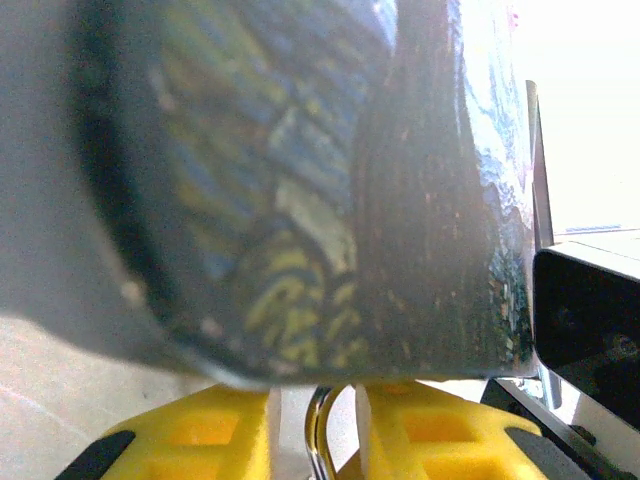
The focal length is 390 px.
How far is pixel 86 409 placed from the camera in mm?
82

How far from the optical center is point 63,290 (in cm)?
7.9

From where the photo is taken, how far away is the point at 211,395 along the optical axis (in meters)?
0.075

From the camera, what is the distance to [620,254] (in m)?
0.105

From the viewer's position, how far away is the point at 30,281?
0.243 feet

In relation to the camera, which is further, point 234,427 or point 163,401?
point 163,401

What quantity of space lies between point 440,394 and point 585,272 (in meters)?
0.061

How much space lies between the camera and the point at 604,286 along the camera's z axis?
10.1 centimetres

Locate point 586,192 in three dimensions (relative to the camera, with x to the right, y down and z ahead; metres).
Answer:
(0.461, -0.083, 0.658)

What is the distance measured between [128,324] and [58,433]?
0.024 metres

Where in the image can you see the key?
[317, 433]

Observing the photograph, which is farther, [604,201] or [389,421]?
[604,201]

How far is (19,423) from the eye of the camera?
72 millimetres

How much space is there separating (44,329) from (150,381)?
0.028m

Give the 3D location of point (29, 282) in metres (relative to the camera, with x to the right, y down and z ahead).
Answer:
(-0.054, 0.008, 0.074)

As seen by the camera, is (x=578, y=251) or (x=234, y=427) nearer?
(x=234, y=427)

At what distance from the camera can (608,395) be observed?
0.108 meters
